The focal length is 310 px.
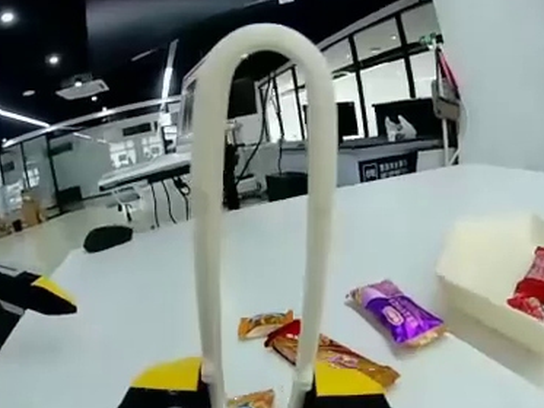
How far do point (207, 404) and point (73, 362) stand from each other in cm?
18.5

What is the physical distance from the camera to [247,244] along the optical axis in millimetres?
418

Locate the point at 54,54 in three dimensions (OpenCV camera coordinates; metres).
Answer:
(-2.781, -2.032, 2.923)

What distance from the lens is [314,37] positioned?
4.238m

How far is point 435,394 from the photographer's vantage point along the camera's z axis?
127 millimetres

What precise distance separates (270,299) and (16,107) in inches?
225.14

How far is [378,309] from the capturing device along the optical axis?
197mm

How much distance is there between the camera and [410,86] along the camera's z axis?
10.519 feet

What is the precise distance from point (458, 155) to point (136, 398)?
2.725 meters

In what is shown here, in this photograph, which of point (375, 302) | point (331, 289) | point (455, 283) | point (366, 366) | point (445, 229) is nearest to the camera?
point (366, 366)

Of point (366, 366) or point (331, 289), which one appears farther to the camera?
point (331, 289)

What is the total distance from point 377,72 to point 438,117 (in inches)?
67.87

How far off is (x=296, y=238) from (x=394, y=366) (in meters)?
0.270

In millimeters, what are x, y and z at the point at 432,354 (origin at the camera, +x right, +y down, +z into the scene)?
(103, 93, 158)

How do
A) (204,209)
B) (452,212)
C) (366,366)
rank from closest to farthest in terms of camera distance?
(204,209)
(366,366)
(452,212)

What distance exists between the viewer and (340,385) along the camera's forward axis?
0.083m

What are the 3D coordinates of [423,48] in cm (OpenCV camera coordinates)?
(174.1, -178.2, 287.4)

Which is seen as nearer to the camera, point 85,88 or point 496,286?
point 496,286

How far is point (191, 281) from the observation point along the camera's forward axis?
31.8 centimetres

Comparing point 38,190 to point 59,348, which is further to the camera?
point 38,190

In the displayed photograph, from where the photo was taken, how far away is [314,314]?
74mm

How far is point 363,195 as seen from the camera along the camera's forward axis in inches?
24.32

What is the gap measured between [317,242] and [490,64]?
8.670 feet
